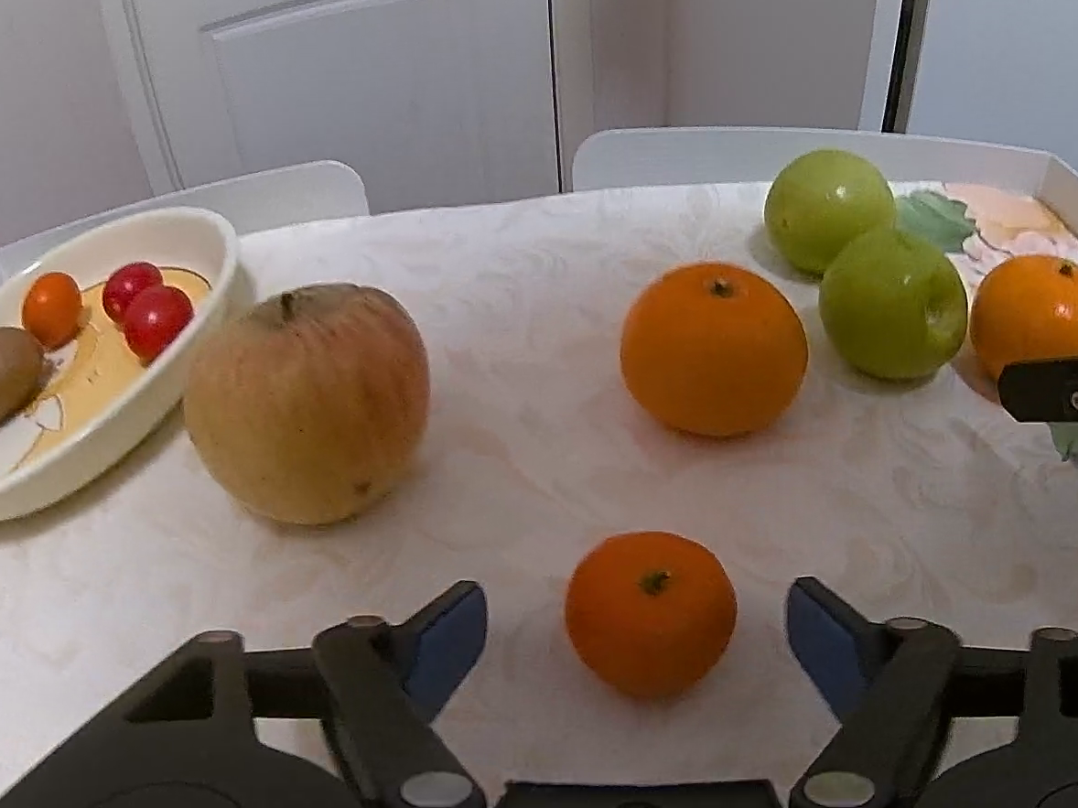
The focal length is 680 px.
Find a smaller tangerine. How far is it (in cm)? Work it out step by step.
Position in the image: (650, 598)
Opposite edges: (591, 551), (709, 670)
Apparent size = √((709 − 591)² + (670 − 551)²) = 168 px
Real size ≈ 3.8 cm
Depth = focal length × real size ÷ apparent size = 680 × 3.8 ÷ 168 = 15.4 cm
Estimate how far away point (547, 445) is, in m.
0.213
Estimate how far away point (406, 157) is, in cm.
112.7
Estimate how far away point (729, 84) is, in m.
0.679
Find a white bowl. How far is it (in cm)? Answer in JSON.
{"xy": [198, 240], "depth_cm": 27.2}
